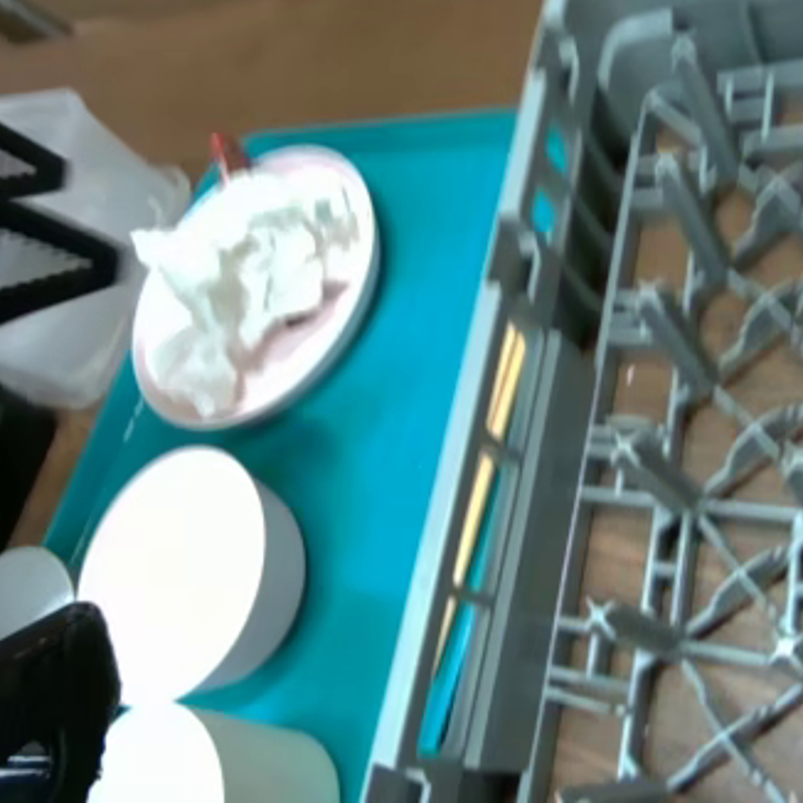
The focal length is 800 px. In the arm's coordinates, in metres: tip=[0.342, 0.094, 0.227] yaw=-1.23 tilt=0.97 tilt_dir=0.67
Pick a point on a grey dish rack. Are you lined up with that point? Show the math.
Grey dish rack: at (683, 50)
Where the gripper would land, going straight down: (766, 720)
Offset right in the image ≈ 0.014 m, after correcting for the viewing angle (in raw pixels, the point is left of the landing spot)
Offset up in the image ≈ 0.226 m
Image right, in the arm's axes = (cos(yaw), sin(yaw)) = (cos(-1.23), sin(-1.23)) = (0.334, -0.942)
Image up, in the arm's axes = (-sin(yaw), cos(yaw)) = (0.942, 0.334)
Move = offset right · image right + offset up · image up = 0.014 · (0.334, -0.942) + 0.226 · (0.942, 0.334) = (0.218, 0.062) m
Target = tip + move = (0.342, 0.094) + (0.218, 0.062) = (0.560, 0.156) m
Length of the move = √(0.218² + 0.062²) = 0.227 m
Lined up (within 0.02 m)? 0.227 ≥ 0.02, so no
